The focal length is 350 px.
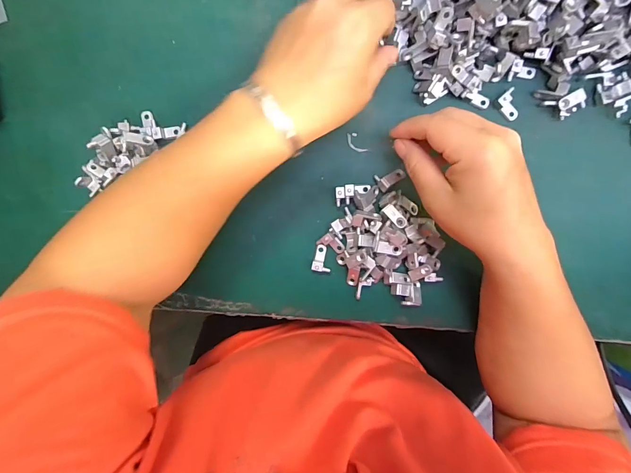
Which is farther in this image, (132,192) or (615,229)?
(615,229)

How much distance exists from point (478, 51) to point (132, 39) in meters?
0.29

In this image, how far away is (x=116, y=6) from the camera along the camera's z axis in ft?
0.96

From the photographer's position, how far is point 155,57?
30.1 cm

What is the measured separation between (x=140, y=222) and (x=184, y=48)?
180 millimetres

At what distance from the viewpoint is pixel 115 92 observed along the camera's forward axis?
1.005 ft

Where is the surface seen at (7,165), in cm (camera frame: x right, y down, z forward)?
(-28.2, -6.5, 31.7)

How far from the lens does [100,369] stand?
173 mm

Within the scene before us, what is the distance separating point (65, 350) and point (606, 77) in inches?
16.44

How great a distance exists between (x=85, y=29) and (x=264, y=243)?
0.24 m

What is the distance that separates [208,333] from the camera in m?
0.47

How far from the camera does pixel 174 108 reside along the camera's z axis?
0.31 metres

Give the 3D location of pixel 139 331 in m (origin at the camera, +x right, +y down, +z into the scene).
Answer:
(-0.111, 0.060, 0.217)

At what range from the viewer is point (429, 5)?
0.25 meters

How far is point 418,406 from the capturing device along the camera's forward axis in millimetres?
278

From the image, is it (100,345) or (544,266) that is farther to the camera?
(544,266)

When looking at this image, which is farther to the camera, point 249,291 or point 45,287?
point 249,291

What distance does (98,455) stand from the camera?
148 mm

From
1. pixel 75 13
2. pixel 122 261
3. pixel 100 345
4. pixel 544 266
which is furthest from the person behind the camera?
pixel 75 13

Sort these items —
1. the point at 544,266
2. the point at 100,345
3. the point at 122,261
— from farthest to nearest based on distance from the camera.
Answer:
1. the point at 544,266
2. the point at 122,261
3. the point at 100,345

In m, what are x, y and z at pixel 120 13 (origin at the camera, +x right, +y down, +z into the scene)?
(-0.165, -0.189, 0.293)

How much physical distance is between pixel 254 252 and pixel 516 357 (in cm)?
22.8

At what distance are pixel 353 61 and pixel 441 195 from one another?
0.10 m
